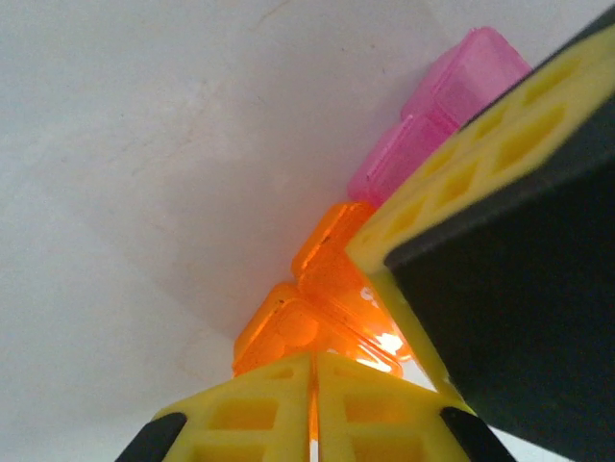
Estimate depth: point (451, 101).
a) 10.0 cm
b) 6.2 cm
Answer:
a)
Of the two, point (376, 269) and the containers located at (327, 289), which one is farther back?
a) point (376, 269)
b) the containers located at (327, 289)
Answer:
b)
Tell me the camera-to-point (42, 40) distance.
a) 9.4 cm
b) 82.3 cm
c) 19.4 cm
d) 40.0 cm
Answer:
a)
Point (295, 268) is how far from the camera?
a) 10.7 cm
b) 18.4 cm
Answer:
a)
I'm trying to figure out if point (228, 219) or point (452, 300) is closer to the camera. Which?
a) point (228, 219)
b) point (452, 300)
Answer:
b)
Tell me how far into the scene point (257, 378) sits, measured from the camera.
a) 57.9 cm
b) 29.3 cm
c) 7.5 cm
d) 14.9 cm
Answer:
c)
